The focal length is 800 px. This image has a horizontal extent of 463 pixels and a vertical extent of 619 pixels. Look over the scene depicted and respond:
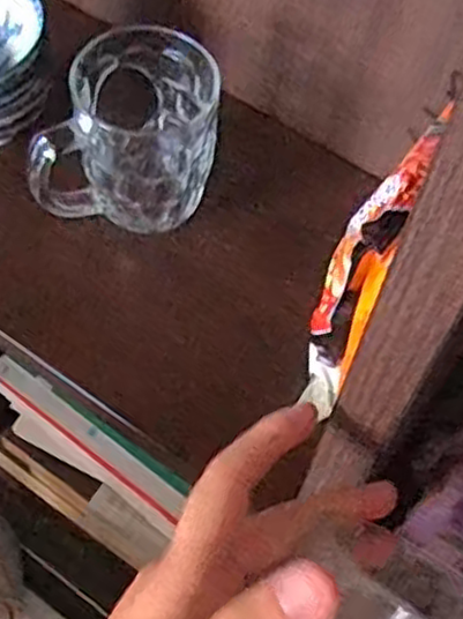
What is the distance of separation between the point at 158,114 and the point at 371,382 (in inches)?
11.21

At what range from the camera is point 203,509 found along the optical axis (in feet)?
0.76

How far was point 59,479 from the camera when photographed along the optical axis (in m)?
0.62

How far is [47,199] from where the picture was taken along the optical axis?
440 millimetres

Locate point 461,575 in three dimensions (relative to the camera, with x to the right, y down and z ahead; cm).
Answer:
(10.9, 12.6, 37.1)

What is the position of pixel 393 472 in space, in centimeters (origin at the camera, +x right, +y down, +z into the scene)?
(7.9, 8.1, 39.1)

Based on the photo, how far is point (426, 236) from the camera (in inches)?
7.53

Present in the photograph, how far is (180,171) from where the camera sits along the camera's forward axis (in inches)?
17.30

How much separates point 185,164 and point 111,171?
4.1 centimetres

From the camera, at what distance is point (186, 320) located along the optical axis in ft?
1.77

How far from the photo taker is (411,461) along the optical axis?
0.39 meters

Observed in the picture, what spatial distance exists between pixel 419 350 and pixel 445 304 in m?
0.02

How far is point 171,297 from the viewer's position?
20.94 inches

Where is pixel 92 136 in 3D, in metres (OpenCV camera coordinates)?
(-0.073, -0.089, 0.429)

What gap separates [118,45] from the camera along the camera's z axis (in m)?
0.45
